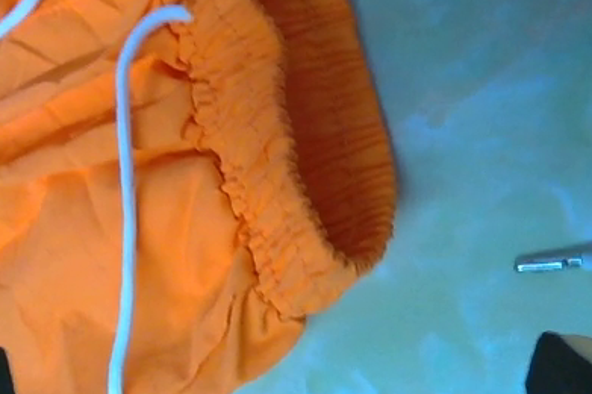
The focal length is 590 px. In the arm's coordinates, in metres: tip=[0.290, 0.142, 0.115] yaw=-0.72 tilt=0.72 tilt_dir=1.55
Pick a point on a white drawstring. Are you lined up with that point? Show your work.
White drawstring: at (126, 275)
Going straight down, the gripper lands at: (437, 281)
Error right in the picture: about -0.099 m
Error up in the picture: about 0.002 m
Picture right, in the arm's axes = (cos(yaw), sin(yaw)) = (cos(-0.72), sin(-0.72)) = (0.752, -0.659)
Picture up, in the arm's axes = (-sin(yaw), cos(yaw)) = (0.659, 0.752)
Move = error right * picture right + error up * picture up = -0.099 * (0.752, -0.659) + 0.002 * (0.659, 0.752) = (-0.073, 0.067) m
Target = tip + move = (0.290, 0.142) + (-0.073, 0.067) = (0.217, 0.209) m
Distance to move = sqrt((-0.073)^2 + 0.067^2) = 0.099 m
Lined up (within 0.02 m)? 0.099 >= 0.02, so no
